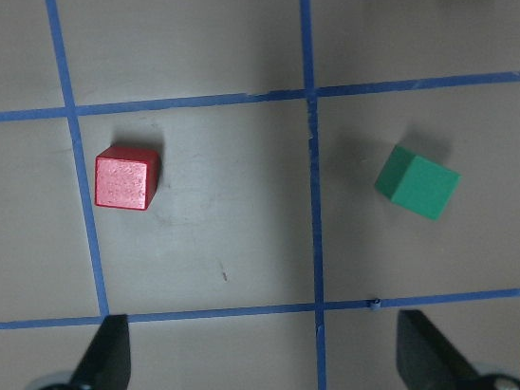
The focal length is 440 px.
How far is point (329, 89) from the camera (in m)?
0.43
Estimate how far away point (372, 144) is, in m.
0.45
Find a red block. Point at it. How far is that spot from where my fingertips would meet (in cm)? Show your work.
Where the fingertips would meet: pixel (259, 321), depth ≈ 16.0 cm
Red block: pixel (126, 172), depth ≈ 40.0 cm
Forward = object depth - fingertip depth = 40.0 - 16.0 = 24.0 cm
Right of the fingertips ≈ -10.2 cm
Down from the fingertips ≈ -5.0 cm
Distance = √(forward² + right² + down²) = √(24.0² + (-10.2)² + (-5.0)²) = 26.6 cm
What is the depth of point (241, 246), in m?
0.47
